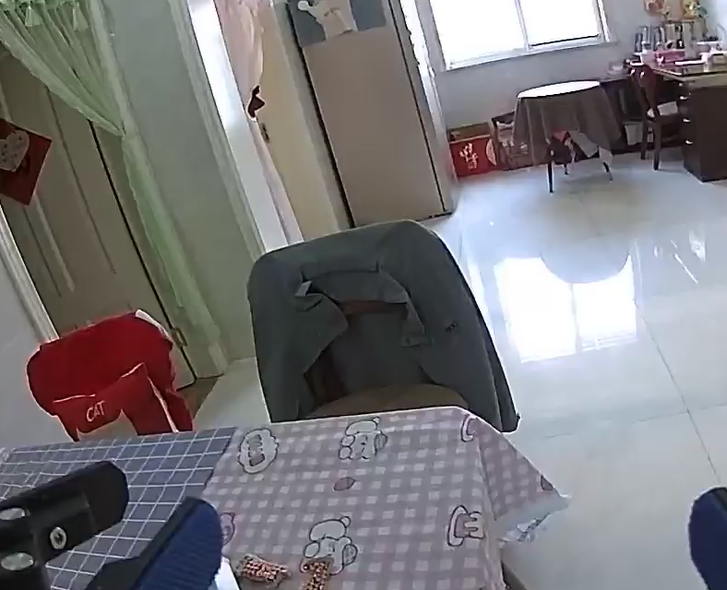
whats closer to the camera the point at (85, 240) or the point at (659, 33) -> point at (85, 240)
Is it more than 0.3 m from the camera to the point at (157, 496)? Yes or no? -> Yes
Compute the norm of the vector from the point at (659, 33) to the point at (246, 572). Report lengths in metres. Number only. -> 5.07
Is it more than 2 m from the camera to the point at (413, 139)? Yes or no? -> Yes
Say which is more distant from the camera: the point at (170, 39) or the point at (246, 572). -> point at (170, 39)
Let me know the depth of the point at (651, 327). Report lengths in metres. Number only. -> 1.98
